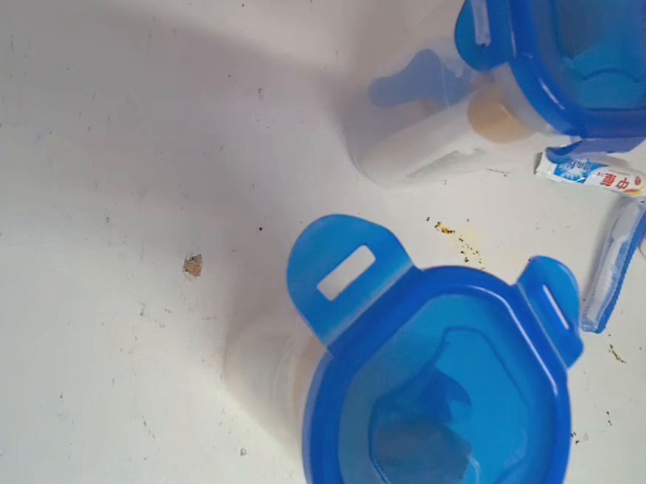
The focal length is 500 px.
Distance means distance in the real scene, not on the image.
> How much is the distance from pixel (208, 17) to pixel (312, 473)?
9.0 inches
> Guess how far pixel (312, 473) is from the lens.
5.1 inches
> How far off is pixel (513, 215) from pixel (589, 55)?
7.1 inches
> Tell me the distance from the viewpoint to pixel (589, 55).
6.9 inches
